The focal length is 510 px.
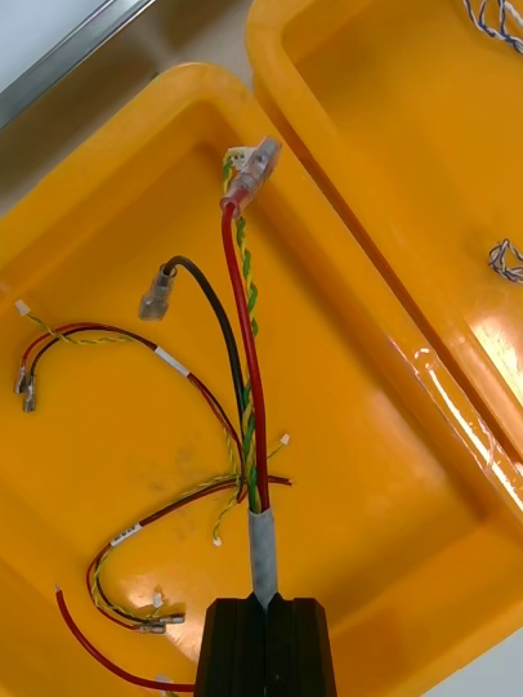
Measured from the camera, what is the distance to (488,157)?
291 mm

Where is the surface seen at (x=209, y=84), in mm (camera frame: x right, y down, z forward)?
(-21, -109, 213)

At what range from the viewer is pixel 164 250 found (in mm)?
290

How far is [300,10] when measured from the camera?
0.211 meters

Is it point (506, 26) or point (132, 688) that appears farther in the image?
point (132, 688)

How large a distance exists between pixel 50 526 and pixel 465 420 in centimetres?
25.8

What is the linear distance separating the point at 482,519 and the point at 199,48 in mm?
337

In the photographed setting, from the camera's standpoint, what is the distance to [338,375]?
1.023ft

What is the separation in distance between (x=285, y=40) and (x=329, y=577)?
31.7 centimetres

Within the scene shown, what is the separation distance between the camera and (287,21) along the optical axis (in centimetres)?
21.1

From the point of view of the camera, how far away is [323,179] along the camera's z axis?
232 millimetres

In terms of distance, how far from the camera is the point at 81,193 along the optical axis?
0.219m

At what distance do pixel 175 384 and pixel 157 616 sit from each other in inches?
6.54

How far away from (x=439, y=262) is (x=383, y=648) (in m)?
0.245

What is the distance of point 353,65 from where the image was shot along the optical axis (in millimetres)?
277

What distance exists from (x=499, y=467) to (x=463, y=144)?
17.9 cm

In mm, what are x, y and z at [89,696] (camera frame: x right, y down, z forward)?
(-110, 222, 315)

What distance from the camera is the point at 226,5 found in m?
0.268

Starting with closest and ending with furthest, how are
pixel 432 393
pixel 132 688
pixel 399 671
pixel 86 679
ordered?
pixel 432 393, pixel 399 671, pixel 86 679, pixel 132 688

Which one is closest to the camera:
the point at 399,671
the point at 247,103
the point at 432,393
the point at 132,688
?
the point at 247,103

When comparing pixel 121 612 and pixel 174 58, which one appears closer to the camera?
pixel 174 58

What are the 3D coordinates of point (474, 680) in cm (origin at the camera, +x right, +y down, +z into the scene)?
(16.4, 25.6, 37.6)

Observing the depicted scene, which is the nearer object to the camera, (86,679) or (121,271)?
(121,271)
